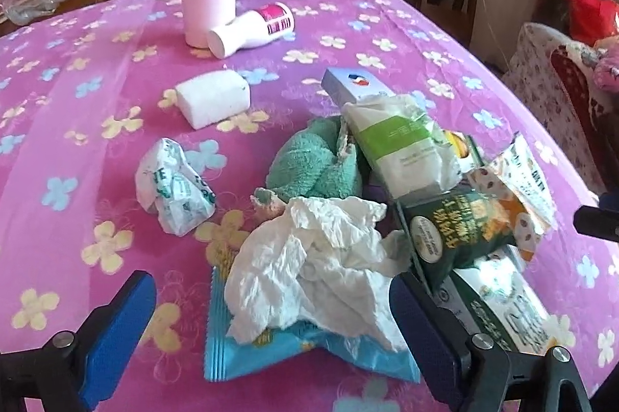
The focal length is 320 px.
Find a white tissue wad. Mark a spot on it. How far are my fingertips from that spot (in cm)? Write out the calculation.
Where the fingertips would meet: pixel (272, 277), depth ~ 13.1 cm
White tissue wad: pixel (168, 184), depth ~ 18.8 cm
Forward = object depth - fingertip depth = 18.8 - 13.1 = 5.7 cm
Right of the fingertips ~ -6.5 cm
Down from the fingertips ~ -4.1 cm
Straight-line distance = sqrt(forward**2 + right**2 + down**2) = sqrt(5.7**2 + (-6.5)**2 + (-4.1)**2) = 9.6 cm
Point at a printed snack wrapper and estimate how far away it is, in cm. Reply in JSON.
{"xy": [513, 177], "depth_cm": 21.5}
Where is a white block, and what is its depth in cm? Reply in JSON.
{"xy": [213, 97], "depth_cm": 25.3}
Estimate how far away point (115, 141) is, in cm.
25.7
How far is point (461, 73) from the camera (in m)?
0.377
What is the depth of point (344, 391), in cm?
14.3
